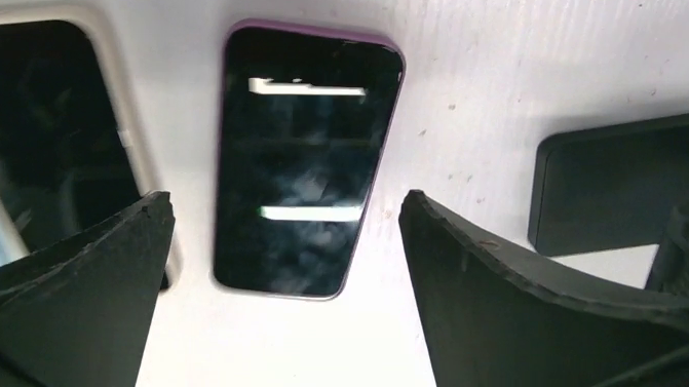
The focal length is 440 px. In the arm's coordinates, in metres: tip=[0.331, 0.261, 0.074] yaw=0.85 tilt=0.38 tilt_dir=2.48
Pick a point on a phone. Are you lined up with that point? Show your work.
Phone: at (311, 78)
Where the gripper would land: (292, 131)
Offset right in the image ≈ 0.007 m
Offset up in the image ≈ 0.025 m
Image right, in the arm's axes = (cos(yaw), sin(yaw)) = (cos(0.85), sin(0.85)) = (0.660, 0.751)
Image up, in the arm's axes = (-sin(yaw), cos(yaw)) = (-0.751, 0.660)
Move = offset right × image right + offset up × image up = 0.007 × (0.660, 0.751) + 0.025 × (-0.751, 0.660) = (-0.014, 0.022) m
Target = tip + move = (0.331, 0.261) + (-0.014, 0.022) = (0.317, 0.283) m
Distance to move = √((-0.014)² + 0.022²) = 0.026 m
Lined up (within 0.02 m)? 0.026 ≥ 0.02, so no
